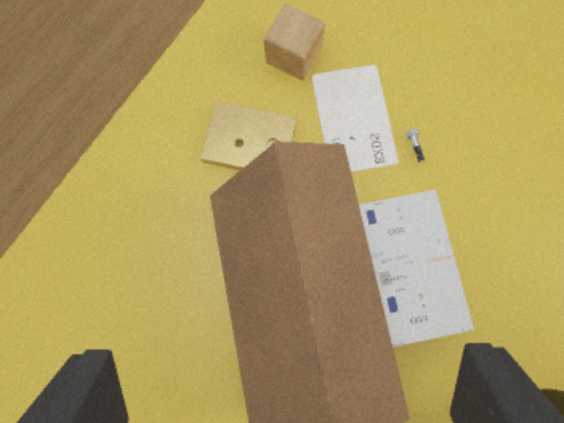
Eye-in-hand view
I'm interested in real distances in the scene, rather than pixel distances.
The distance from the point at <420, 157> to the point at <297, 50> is 12.3 centimetres.
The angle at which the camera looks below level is 79°.
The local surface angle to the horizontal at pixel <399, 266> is 0°.
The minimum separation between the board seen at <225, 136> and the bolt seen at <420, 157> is 8.5 centimetres.
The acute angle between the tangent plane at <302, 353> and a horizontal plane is 57°.
